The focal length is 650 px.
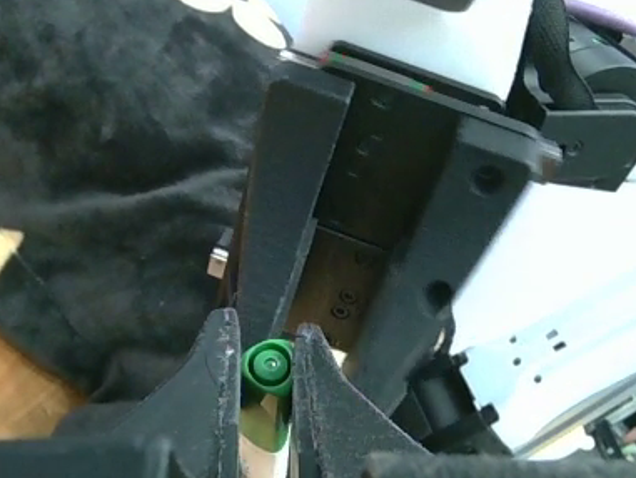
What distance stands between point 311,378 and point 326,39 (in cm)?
10.7

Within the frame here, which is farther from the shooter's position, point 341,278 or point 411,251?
point 341,278

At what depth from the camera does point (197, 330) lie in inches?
12.99

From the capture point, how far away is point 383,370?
17.2cm

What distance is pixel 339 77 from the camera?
16.6 centimetres

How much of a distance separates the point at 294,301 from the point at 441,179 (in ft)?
0.190

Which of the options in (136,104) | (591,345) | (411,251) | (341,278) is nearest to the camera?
(411,251)

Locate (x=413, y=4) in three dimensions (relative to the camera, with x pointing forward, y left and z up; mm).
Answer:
(167, -24, 59)

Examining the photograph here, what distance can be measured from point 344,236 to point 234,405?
99mm

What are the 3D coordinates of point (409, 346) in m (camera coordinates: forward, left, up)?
(0.172, -0.024, -0.028)

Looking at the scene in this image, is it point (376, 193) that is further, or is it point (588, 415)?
point (588, 415)

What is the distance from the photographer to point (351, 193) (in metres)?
0.181

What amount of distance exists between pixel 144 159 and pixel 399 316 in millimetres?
235

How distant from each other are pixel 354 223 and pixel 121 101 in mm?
230

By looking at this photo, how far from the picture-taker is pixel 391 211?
0.182 metres

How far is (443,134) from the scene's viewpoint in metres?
0.170

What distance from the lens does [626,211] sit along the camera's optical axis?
446 millimetres

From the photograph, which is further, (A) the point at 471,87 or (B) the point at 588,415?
(B) the point at 588,415

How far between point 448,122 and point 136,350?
0.239 meters

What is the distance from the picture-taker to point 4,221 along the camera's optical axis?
370 mm

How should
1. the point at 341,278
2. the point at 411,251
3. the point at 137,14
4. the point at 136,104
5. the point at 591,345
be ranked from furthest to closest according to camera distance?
the point at 591,345 > the point at 137,14 > the point at 136,104 > the point at 341,278 > the point at 411,251

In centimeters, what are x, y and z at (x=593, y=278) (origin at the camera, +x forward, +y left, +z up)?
(46.4, -19.0, -2.7)

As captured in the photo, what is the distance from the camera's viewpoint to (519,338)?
1.544ft
